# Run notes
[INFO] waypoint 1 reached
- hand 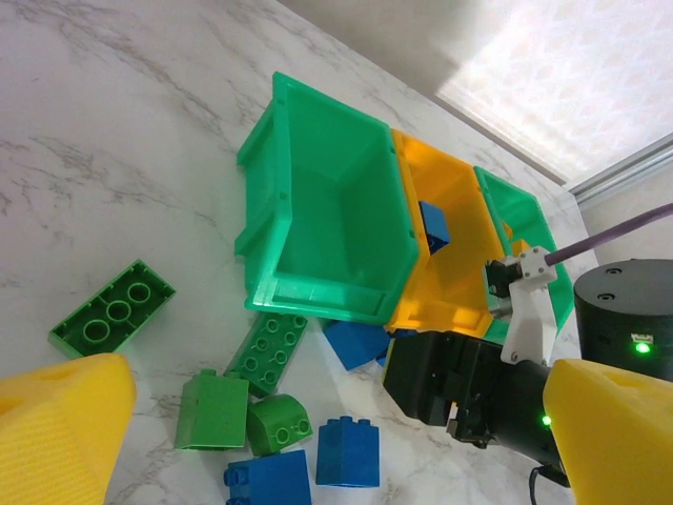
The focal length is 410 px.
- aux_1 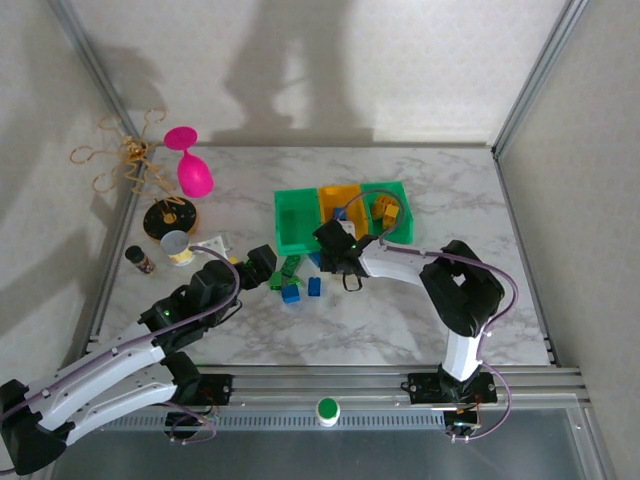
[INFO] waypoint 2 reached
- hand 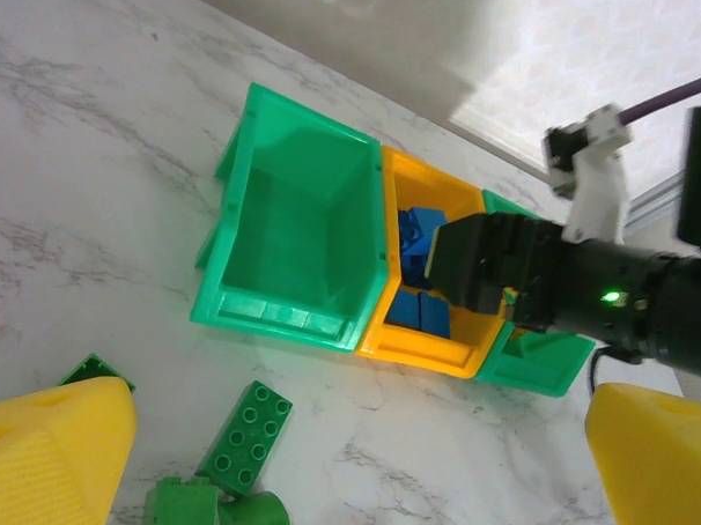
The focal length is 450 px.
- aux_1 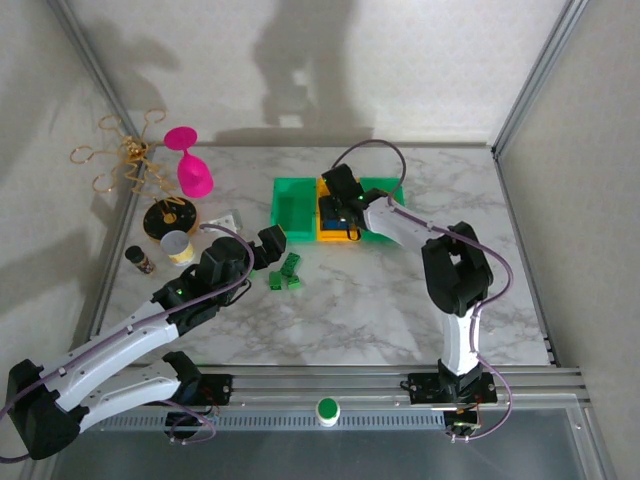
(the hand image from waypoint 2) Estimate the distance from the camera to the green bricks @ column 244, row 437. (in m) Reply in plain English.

0.27m or so.

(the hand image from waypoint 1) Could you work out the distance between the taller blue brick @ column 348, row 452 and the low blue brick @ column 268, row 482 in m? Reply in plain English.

Best guess: 0.06m.

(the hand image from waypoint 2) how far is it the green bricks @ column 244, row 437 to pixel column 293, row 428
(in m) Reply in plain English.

~0.05m

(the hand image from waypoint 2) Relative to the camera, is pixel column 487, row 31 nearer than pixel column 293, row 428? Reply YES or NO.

NO

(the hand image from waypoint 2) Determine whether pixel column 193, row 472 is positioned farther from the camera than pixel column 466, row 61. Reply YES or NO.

NO

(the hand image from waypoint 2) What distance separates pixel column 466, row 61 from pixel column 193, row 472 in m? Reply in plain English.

Somewhere around 0.55m.

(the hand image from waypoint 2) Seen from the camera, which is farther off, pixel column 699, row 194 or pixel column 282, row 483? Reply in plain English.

Pixel column 282, row 483 is more distant.

